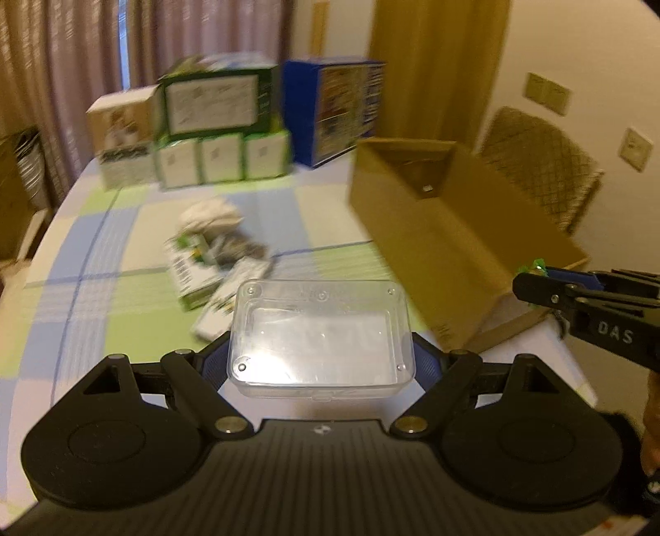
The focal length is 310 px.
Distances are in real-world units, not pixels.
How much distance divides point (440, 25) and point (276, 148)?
2.062 ft

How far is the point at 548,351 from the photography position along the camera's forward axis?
13.37 inches

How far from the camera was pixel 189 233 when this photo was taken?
0.401 metres

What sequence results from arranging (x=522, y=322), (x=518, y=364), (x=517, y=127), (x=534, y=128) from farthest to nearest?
(x=517, y=127) > (x=534, y=128) > (x=522, y=322) > (x=518, y=364)

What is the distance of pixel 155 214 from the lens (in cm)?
47.5

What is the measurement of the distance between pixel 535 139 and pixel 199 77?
0.876m

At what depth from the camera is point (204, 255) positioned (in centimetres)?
38.0

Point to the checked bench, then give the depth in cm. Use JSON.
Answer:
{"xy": [124, 248], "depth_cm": 41.1}

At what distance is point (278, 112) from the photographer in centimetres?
60.2

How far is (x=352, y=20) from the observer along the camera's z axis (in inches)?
27.05

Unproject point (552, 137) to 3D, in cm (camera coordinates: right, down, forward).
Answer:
(64.7, -35.1, 63.7)

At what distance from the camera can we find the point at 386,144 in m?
0.470

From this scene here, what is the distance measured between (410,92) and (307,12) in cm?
62.5

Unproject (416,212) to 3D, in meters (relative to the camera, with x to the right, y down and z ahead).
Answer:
(0.107, -0.057, 0.339)

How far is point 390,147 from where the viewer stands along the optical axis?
0.476 meters

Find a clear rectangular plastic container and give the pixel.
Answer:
[322,334]

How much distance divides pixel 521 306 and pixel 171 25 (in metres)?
1.583

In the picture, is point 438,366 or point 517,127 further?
point 517,127

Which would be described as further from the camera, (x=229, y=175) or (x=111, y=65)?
(x=111, y=65)
